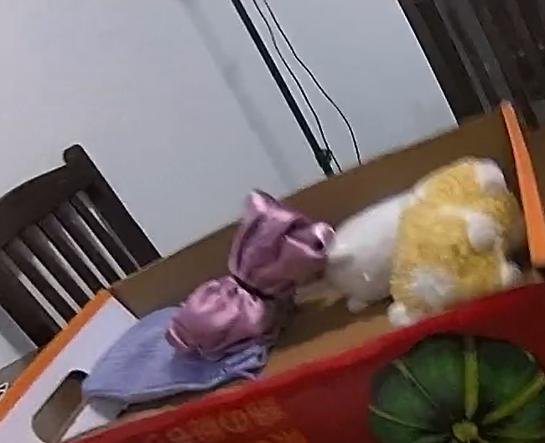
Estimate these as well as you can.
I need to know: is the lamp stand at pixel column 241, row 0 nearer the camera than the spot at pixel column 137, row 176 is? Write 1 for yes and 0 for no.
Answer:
0
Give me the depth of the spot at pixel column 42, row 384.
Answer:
383mm
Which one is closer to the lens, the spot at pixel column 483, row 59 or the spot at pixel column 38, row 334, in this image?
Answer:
the spot at pixel column 38, row 334
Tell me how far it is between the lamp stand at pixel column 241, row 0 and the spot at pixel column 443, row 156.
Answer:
1542mm
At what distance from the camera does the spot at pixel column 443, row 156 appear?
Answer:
365mm
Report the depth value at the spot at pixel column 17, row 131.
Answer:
1142mm
